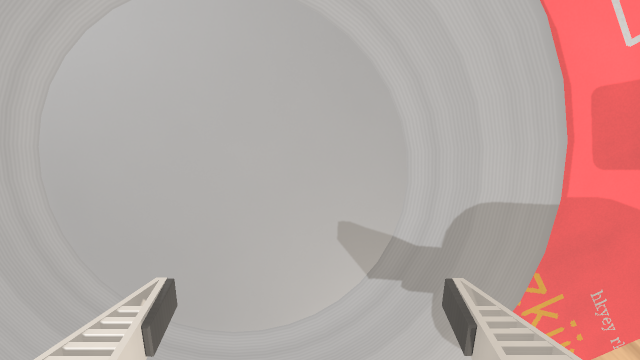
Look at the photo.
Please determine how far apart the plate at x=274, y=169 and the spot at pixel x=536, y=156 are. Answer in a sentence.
The distance is about 9.6 centimetres.
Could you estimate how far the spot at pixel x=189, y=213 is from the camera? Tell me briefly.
Roughly 17.8 centimetres from the viewpoint.
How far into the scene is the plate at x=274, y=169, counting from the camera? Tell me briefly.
17.2 centimetres.
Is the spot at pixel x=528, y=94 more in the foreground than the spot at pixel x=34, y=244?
Yes
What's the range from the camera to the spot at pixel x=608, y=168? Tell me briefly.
17.8 centimetres from the camera.
